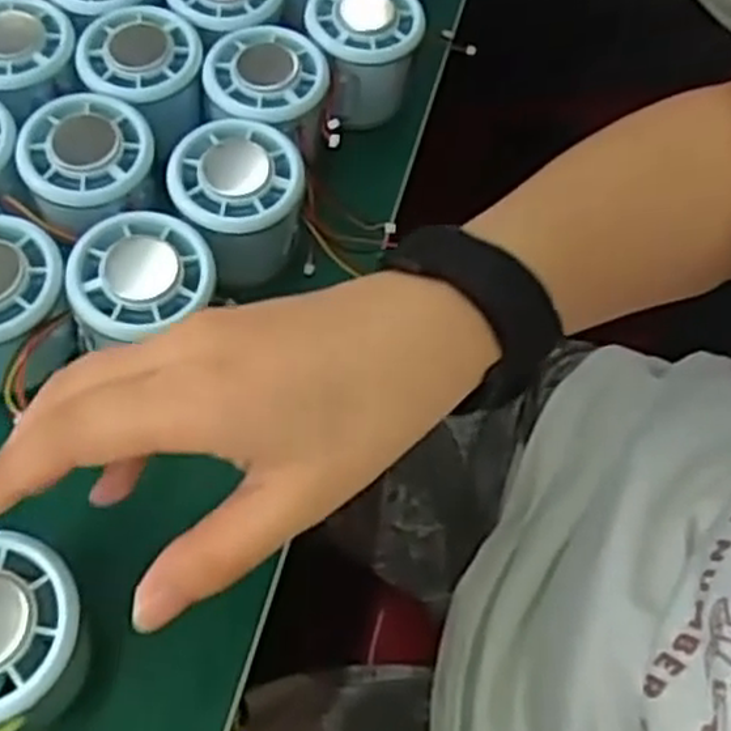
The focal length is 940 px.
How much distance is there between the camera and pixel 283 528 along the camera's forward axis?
0.944 feet

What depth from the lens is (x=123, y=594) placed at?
0.372m

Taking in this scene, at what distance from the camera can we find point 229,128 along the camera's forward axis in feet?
1.298

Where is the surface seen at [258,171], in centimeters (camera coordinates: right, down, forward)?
(-4.6, -8.3, 38.9)

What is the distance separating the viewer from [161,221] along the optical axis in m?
0.372

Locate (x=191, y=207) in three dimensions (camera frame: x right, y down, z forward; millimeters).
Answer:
(-73, -66, 380)

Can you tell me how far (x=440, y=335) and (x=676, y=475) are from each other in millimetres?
223

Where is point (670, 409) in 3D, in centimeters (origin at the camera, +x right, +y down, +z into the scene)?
(15.0, 1.8, 49.7)

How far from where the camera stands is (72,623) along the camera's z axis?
308mm

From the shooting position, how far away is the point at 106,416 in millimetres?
268

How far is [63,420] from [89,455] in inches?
0.50

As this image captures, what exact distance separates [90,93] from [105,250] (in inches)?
3.24

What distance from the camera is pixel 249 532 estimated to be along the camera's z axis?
11.30 inches

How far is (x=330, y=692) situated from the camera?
0.591 meters

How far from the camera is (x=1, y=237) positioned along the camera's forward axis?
36.4 cm
